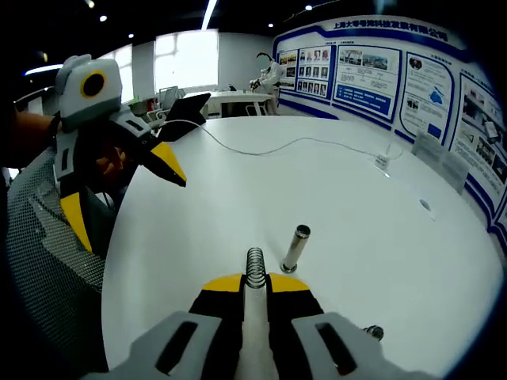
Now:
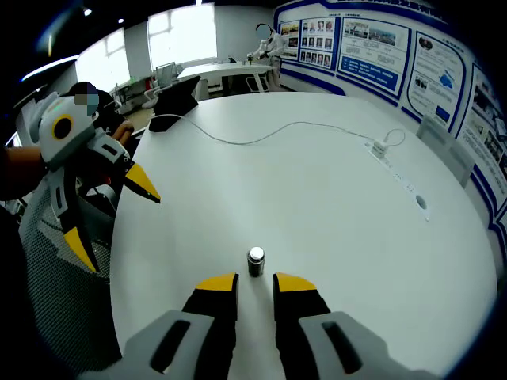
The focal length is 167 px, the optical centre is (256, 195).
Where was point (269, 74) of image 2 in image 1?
[268, 103]
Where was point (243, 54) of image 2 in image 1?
[243, 83]
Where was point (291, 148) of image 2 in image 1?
[301, 159]
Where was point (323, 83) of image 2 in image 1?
[319, 112]
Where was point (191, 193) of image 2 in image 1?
[206, 192]
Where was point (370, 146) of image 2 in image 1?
[372, 160]
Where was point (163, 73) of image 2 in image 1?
[166, 95]
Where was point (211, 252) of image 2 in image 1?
[232, 248]
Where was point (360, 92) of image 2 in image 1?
[354, 119]
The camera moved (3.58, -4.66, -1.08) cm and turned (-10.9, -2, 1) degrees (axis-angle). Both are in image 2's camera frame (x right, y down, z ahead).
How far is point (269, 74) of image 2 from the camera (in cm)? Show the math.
Match in image 1: (268, 103)
Lens distortion: too large to triangulate
Depth by eye ≈ 190.5 cm
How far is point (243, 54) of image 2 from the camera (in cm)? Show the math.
Match in image 1: (243, 83)
Lens distortion: too large to triangulate
Depth by eye ≈ 305.9 cm
